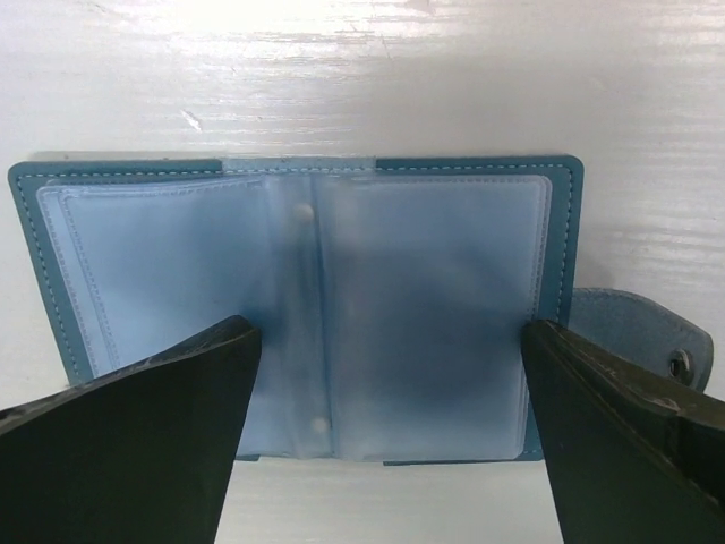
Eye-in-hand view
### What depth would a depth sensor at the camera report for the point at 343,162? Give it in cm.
13.8 centimetres

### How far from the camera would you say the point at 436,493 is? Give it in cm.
17.8 centimetres

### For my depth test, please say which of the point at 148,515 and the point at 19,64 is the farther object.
the point at 19,64

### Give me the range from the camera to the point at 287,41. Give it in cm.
12.9 centimetres

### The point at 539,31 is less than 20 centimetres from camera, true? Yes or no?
yes

